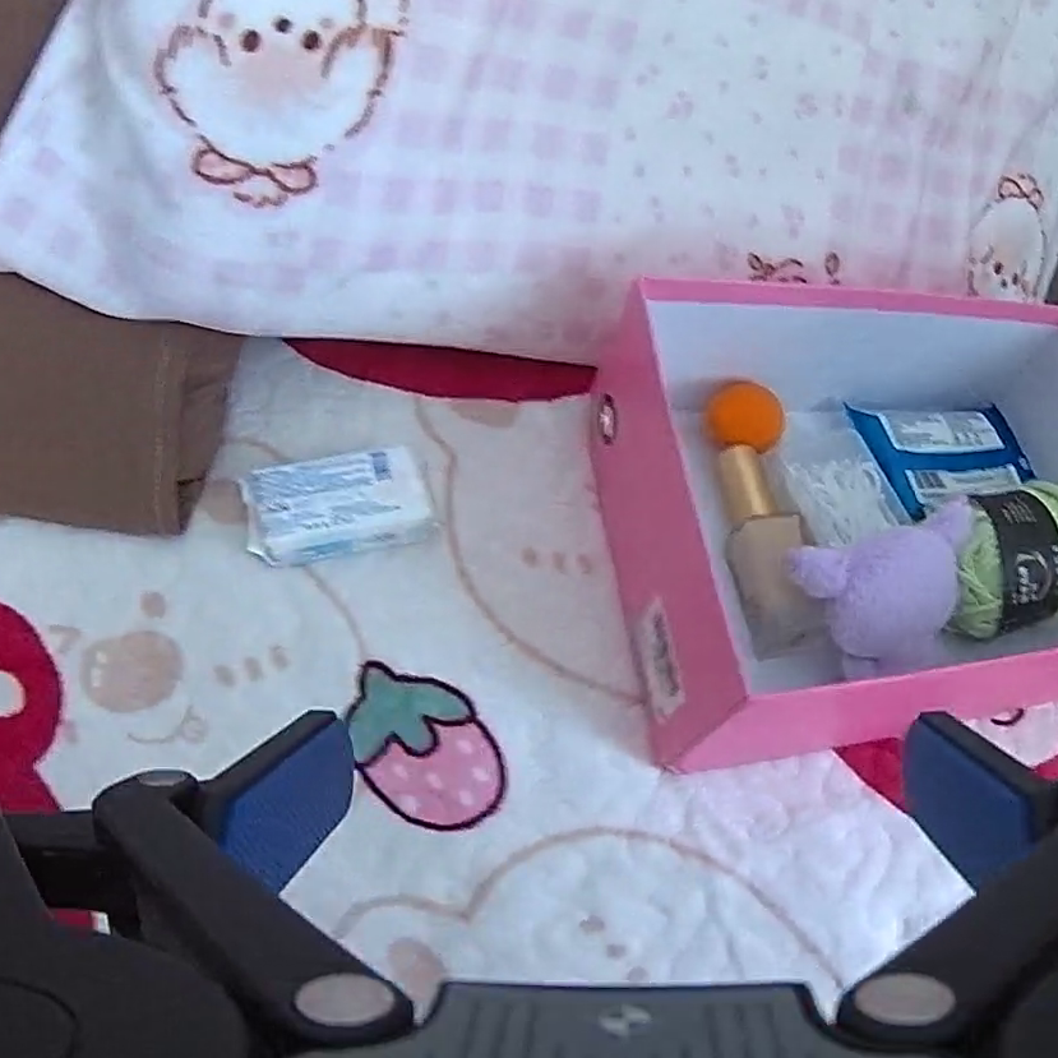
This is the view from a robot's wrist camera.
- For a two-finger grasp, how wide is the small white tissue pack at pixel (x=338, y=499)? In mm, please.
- 47 mm
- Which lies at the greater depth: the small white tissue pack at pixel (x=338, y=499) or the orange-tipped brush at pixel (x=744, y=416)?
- the orange-tipped brush
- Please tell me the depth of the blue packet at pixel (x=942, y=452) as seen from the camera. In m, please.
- 0.546 m
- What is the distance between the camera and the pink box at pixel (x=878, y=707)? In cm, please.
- 39.0 cm
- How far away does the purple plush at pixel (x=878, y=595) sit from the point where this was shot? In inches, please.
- 16.9 in
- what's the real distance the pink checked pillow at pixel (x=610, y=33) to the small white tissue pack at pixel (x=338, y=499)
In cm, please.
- 25.4 cm
